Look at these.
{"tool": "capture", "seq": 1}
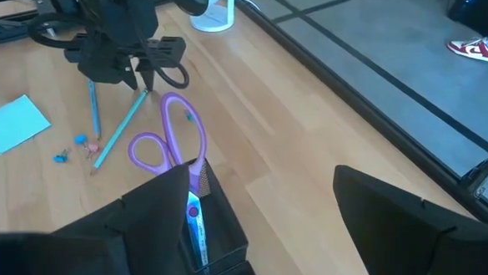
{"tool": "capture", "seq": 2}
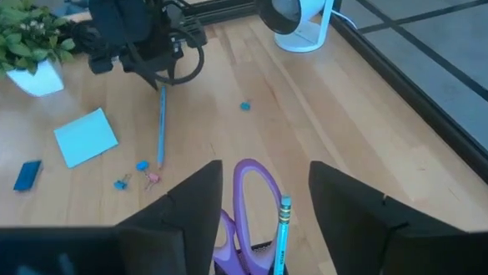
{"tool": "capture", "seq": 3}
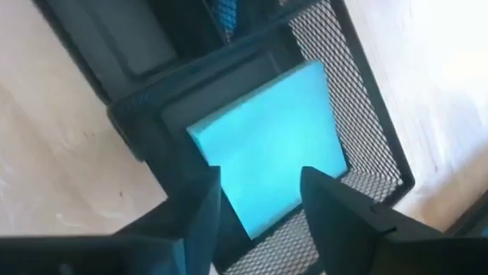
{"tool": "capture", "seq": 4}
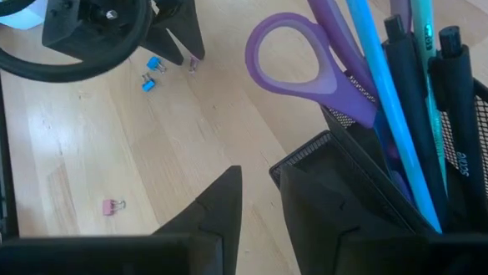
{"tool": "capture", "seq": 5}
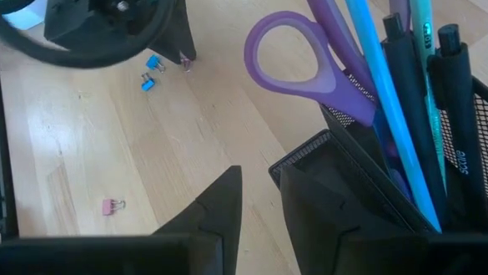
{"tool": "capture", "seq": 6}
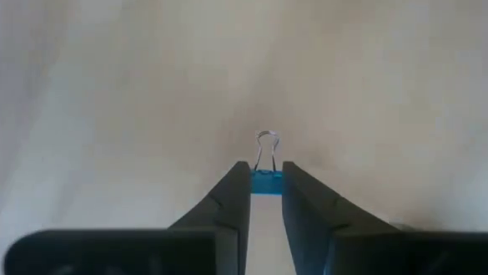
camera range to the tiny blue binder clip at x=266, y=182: 0.10 m
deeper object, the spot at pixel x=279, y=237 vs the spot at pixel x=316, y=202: the spot at pixel x=279, y=237
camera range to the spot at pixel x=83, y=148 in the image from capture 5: 0.32 m
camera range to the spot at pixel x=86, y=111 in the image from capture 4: 0.34 m
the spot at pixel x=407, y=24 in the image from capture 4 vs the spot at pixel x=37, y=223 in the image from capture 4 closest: the spot at pixel x=407, y=24 in the image from capture 4
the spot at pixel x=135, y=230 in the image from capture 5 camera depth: 0.26 m
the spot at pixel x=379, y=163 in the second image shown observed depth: 0.37 m
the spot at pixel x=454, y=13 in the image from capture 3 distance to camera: 0.21 m
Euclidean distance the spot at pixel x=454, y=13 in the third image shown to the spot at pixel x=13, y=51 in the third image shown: 0.29 m
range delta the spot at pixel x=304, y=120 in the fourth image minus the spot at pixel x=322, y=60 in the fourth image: 0.12 m
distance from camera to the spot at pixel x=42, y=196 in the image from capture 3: 0.12 m
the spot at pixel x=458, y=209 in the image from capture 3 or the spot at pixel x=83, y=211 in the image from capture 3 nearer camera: the spot at pixel x=83, y=211 in the image from capture 3
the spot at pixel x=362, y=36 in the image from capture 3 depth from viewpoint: 0.18 m
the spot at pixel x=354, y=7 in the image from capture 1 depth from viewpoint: 2.46 m
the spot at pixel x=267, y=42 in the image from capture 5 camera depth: 0.27 m
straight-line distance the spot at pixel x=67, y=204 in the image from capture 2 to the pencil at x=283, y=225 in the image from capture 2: 0.31 m
